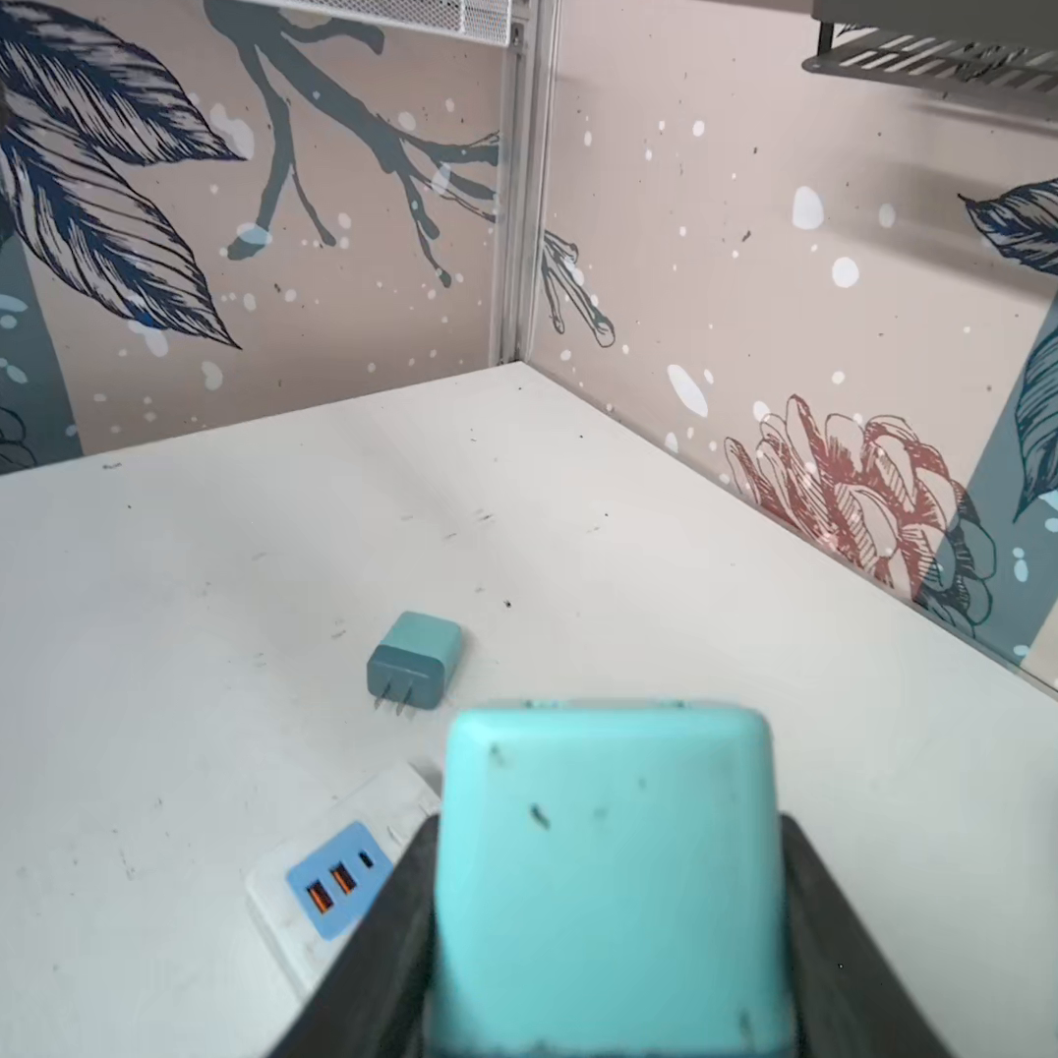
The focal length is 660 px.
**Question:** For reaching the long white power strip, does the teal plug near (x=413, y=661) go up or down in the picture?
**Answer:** down

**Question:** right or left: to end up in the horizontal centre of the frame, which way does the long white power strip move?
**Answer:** right

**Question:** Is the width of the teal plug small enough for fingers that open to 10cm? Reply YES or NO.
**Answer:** YES

